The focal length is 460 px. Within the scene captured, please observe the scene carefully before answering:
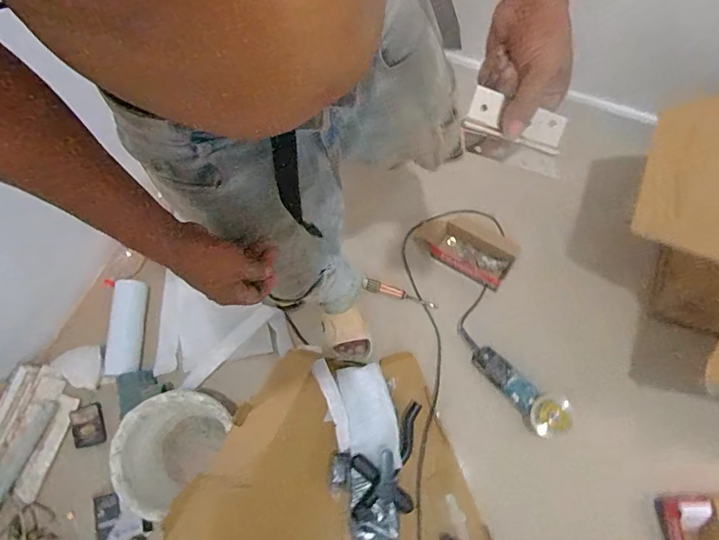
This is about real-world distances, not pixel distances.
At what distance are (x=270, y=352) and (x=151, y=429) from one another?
29.2 cm

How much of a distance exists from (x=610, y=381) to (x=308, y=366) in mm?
720

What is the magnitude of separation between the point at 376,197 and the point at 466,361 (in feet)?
1.618

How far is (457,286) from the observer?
1.162m

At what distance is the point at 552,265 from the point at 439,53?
0.791 m

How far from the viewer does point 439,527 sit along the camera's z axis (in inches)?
37.89

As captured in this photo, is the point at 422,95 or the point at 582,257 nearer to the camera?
the point at 422,95

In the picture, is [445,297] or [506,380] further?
[445,297]

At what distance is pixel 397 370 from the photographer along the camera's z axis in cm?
108.4

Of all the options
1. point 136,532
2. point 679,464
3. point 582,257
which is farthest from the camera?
point 582,257

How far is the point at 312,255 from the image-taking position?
2.349 feet

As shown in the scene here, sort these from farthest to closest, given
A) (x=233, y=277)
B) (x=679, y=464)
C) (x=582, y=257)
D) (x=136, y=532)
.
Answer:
(x=582, y=257), (x=136, y=532), (x=679, y=464), (x=233, y=277)

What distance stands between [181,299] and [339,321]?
0.419m

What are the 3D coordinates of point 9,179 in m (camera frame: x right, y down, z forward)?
(-0.272, -0.070, 0.387)

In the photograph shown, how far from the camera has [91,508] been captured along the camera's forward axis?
1.070 meters

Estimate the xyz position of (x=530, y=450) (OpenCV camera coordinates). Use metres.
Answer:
(0.401, 0.423, 1.022)

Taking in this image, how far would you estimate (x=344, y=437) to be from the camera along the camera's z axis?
98.8cm

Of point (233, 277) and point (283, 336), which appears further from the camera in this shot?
point (283, 336)

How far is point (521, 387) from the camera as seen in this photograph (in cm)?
100.6

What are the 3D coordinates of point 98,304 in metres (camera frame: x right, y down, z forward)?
(-0.643, 0.090, 1.194)

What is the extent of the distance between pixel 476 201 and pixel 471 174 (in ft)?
0.263

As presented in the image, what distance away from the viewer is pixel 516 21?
0.374 meters

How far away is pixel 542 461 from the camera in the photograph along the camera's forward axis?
3.320 ft
